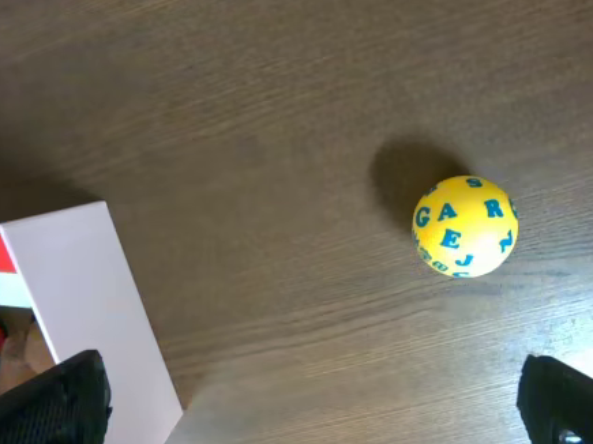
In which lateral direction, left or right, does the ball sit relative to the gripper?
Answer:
right
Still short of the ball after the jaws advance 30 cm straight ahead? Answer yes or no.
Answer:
no
